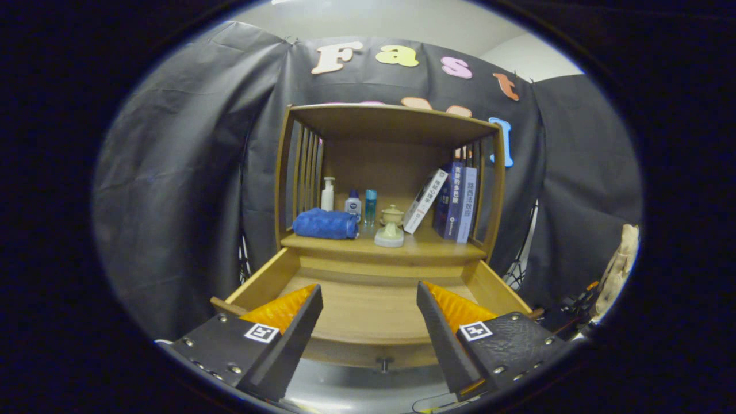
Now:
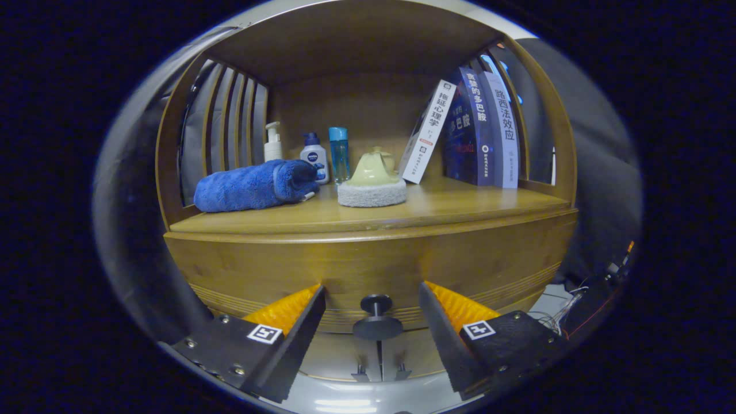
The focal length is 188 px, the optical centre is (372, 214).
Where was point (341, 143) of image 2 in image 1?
[372, 201]
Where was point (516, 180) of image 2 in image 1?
[466, 238]
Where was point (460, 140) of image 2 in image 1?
[442, 210]
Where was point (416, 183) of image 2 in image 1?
[411, 233]
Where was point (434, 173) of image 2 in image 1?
[426, 223]
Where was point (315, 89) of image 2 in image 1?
[359, 152]
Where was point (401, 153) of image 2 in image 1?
[406, 210]
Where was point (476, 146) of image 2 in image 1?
[447, 217]
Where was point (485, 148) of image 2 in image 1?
[452, 219]
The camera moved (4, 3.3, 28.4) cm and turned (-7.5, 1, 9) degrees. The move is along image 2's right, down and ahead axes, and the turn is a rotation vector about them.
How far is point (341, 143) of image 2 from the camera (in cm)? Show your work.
In image 1: (372, 201)
Lens distortion: too large to triangulate
Depth by eye ~ 36.5 cm
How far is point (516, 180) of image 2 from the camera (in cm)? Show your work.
In image 1: (466, 238)
Lens distortion: too large to triangulate
Depth by eye ~ 23.7 cm
